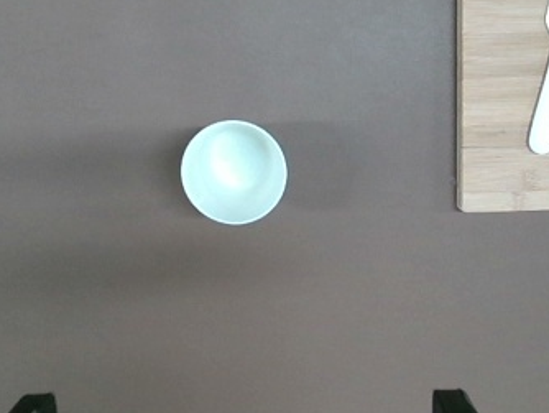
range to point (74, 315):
567 millimetres.
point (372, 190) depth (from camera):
546 millimetres.
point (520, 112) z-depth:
518 millimetres.
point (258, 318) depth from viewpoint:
568 millimetres.
